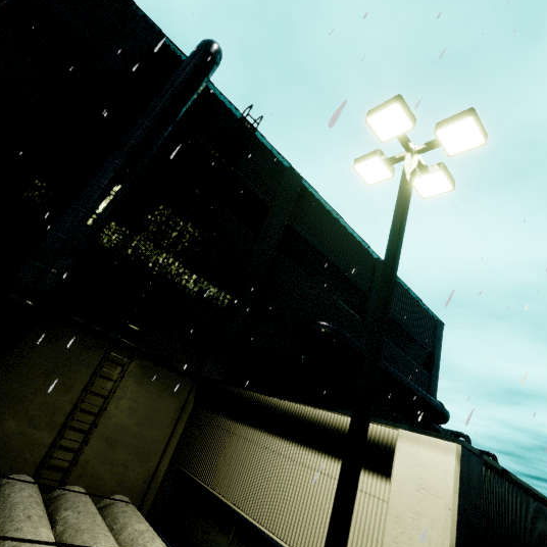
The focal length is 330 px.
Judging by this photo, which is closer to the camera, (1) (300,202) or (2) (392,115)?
(2) (392,115)

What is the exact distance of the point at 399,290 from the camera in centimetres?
2090

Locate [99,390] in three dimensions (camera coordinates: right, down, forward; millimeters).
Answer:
(-4884, 3231, 9232)

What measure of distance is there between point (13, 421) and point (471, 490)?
31.7 ft

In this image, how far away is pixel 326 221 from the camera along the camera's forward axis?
1679cm

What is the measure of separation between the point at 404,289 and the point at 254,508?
675 inches

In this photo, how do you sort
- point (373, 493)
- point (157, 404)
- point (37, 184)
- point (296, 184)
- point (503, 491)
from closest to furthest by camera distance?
point (373, 493) → point (503, 491) → point (37, 184) → point (157, 404) → point (296, 184)

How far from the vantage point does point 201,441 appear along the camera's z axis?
9.57m

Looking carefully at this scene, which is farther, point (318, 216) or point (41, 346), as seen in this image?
point (318, 216)

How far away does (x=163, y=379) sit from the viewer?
1046 centimetres

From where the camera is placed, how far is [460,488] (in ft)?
16.1

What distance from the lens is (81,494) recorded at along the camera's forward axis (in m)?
6.94

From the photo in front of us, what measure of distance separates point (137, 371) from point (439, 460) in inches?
322

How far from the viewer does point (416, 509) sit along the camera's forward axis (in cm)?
504

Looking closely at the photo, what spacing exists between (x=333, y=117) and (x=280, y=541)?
25.0 feet

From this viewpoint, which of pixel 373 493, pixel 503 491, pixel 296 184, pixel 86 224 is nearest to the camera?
pixel 373 493

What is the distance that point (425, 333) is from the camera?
22438 mm

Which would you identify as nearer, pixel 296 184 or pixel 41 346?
pixel 41 346

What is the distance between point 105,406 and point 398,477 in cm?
754

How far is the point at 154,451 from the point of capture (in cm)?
1007

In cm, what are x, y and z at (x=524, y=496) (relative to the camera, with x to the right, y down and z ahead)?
(530, 469, 730)

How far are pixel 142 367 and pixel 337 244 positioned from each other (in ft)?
36.6

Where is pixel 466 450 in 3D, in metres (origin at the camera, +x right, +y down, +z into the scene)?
(2.95, 2.68, 5.21)
